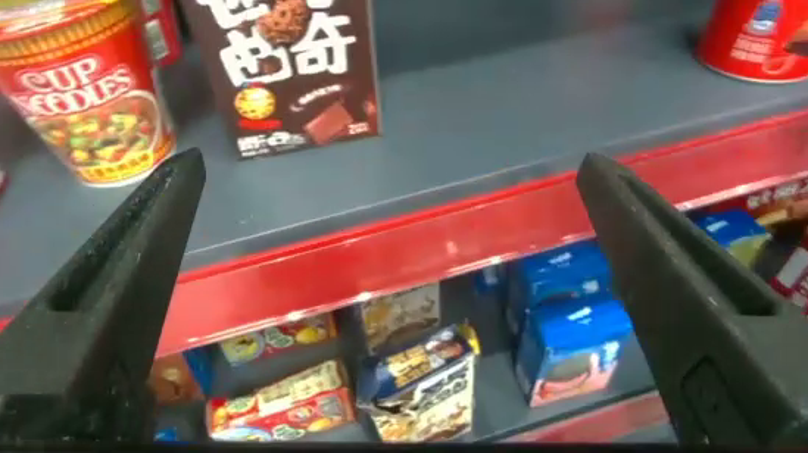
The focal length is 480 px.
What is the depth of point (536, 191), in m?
0.247
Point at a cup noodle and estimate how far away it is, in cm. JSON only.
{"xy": [66, 71], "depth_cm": 22.3}
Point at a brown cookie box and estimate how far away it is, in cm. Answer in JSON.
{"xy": [284, 36], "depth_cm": 23.5}
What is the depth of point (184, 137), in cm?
30.5
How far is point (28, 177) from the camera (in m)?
0.291
